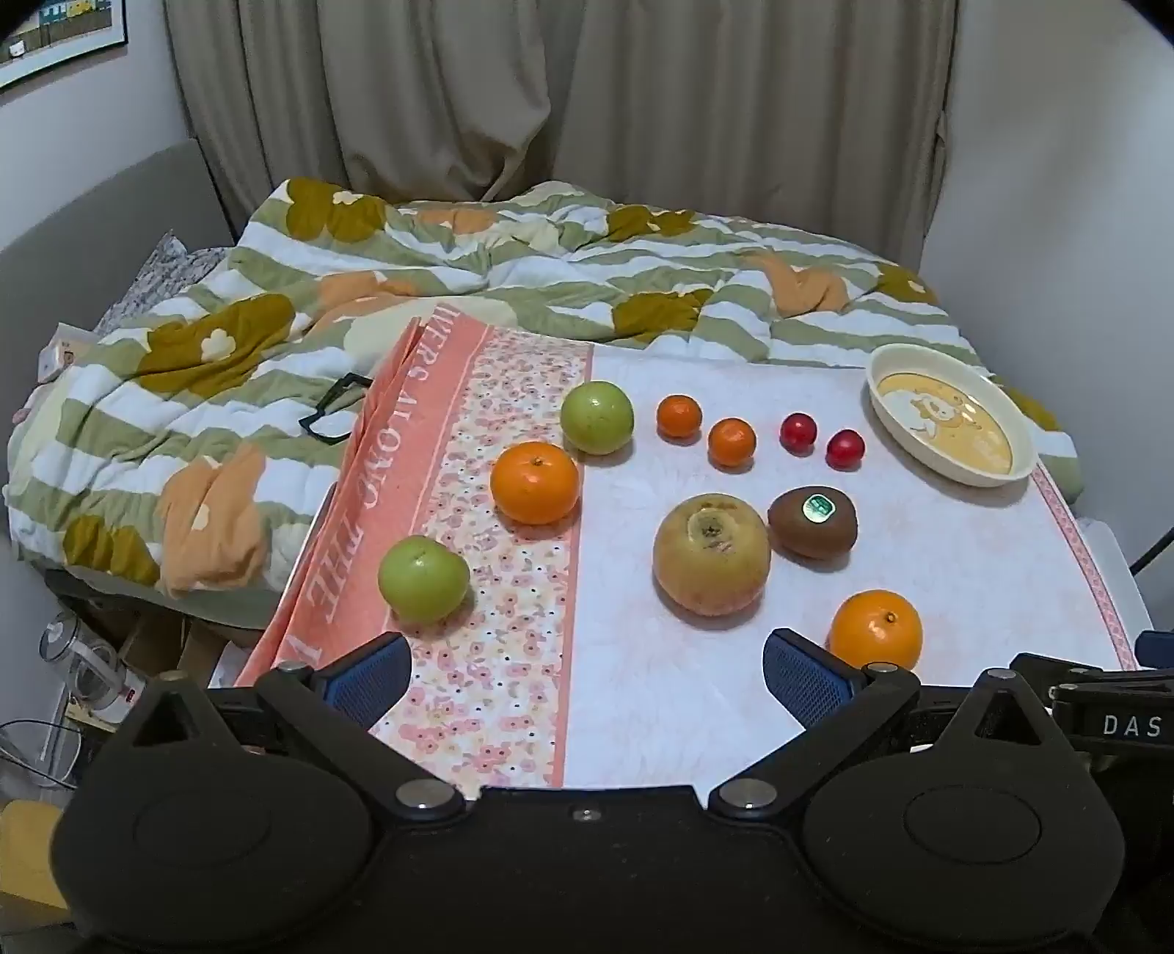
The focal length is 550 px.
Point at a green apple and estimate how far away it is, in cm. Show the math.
Position in the image: (596, 419)
Endpoints: (560, 417), (633, 417)
Size in pixels = 633 - 560 = 73 px
Actual size ≈ 5.3 cm
Depth = focal length · actual size / size in pixels = 550 · 5.3 / 73 = 39.9 cm
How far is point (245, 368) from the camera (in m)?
0.811
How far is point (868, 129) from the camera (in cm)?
111.3
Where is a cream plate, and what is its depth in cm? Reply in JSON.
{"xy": [943, 412], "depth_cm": 46.7}
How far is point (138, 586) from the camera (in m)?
0.648
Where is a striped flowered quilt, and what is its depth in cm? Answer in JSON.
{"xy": [165, 465], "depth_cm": 66.2}
